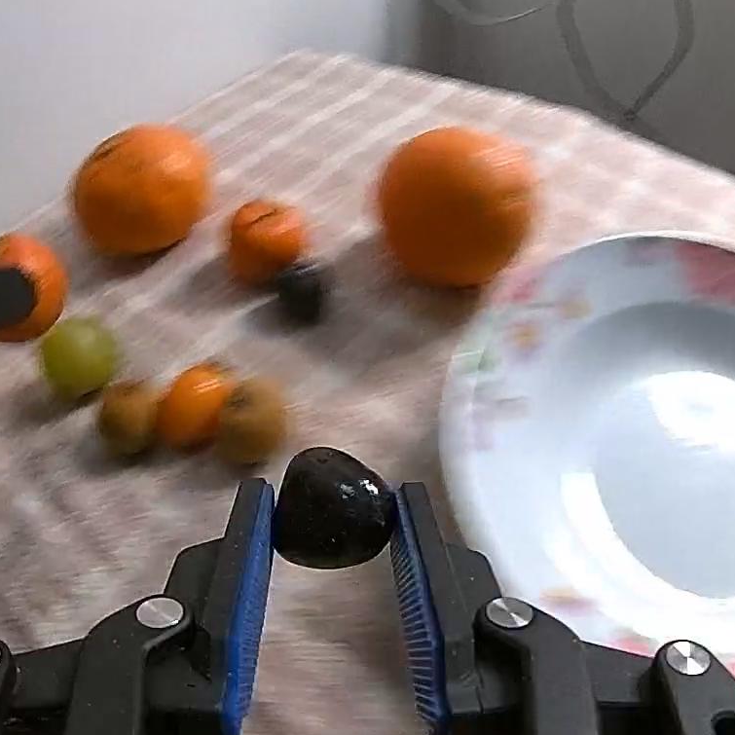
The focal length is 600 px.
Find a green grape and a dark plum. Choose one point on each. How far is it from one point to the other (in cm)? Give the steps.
Green grape: pixel (77, 355), depth ≈ 21.8 cm
Dark plum: pixel (330, 520), depth ≈ 11.8 cm
Gap in the image plane ≈ 10.2 cm
Depth gap = 21.8 - 11.8 = 10.0 cm
Total distance = sqrt(gap in the image plane^2 + depth gap^2) = sqrt(10.2^2 + 10.0^2) = 14.3 cm
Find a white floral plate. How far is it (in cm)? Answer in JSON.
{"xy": [691, 600], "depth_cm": 14.0}
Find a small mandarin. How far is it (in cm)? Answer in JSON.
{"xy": [266, 238], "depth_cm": 25.0}
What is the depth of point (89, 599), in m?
0.172
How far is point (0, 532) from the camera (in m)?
0.191
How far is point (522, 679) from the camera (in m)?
0.065
